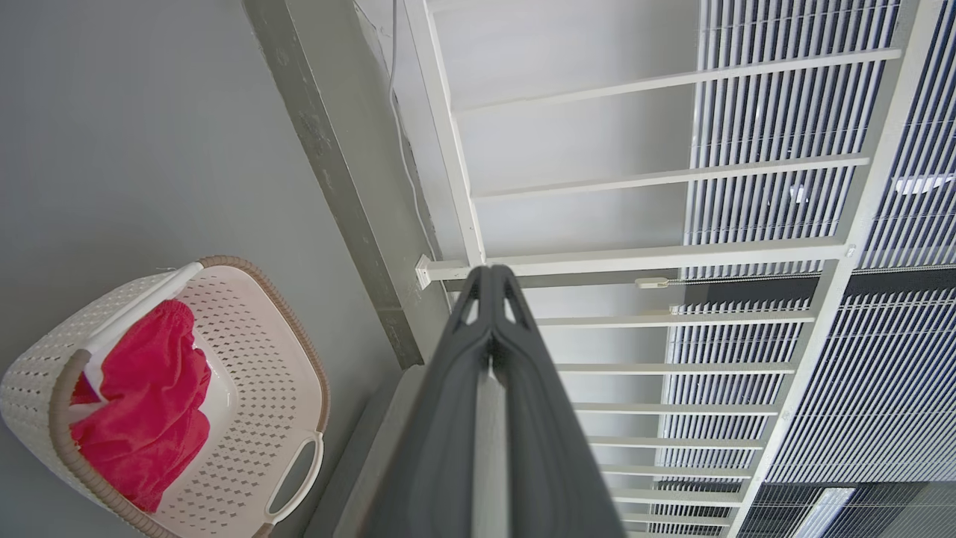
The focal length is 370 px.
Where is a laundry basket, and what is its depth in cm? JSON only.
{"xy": [264, 408], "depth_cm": 49.4}
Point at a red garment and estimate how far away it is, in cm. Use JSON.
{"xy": [140, 436], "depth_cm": 29.4}
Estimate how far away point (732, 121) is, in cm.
68.6
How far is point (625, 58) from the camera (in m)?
0.84
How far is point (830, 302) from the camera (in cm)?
79.2
